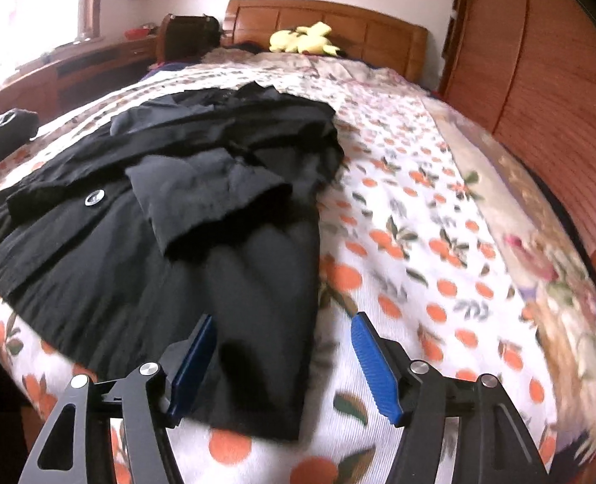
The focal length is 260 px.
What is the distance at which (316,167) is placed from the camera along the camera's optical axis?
303 mm

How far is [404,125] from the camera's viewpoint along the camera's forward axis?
54.9 cm

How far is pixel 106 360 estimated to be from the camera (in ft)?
0.343

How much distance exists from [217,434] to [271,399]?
0.113 ft

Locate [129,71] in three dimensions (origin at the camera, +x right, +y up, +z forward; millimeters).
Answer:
(-1129, 1192, 1186)

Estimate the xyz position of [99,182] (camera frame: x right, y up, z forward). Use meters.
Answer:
(-0.223, 0.070, 0.221)

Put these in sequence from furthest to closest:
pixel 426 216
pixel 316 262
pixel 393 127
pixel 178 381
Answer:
pixel 393 127 → pixel 426 216 → pixel 316 262 → pixel 178 381

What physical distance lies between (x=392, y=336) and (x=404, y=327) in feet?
0.052

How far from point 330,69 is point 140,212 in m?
1.421

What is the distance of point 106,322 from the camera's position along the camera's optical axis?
119mm

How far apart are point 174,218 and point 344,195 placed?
0.639ft

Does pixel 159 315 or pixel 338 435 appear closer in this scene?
pixel 338 435

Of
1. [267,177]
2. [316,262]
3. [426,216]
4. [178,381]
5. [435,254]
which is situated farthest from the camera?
[426,216]

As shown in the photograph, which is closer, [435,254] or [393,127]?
[435,254]

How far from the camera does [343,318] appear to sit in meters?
0.138

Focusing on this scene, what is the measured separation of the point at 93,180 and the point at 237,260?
218 millimetres

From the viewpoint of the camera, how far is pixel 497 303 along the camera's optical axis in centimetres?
17.6

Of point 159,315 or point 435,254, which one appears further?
point 435,254

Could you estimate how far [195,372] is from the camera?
7.8cm

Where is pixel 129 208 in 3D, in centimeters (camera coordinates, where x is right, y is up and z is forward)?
(-15.0, 3.1, 19.3)

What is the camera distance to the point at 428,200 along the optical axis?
0.310 m

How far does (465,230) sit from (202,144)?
331 mm

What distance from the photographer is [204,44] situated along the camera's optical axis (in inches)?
51.77
